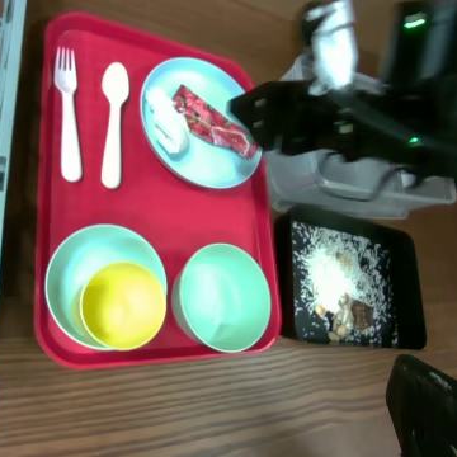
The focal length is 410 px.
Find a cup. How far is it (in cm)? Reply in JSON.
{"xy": [122, 305], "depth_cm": 35.6}
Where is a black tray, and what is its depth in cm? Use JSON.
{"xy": [351, 279], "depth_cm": 61.4}
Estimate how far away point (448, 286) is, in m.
0.73
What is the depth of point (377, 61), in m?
0.81
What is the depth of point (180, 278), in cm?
42.9
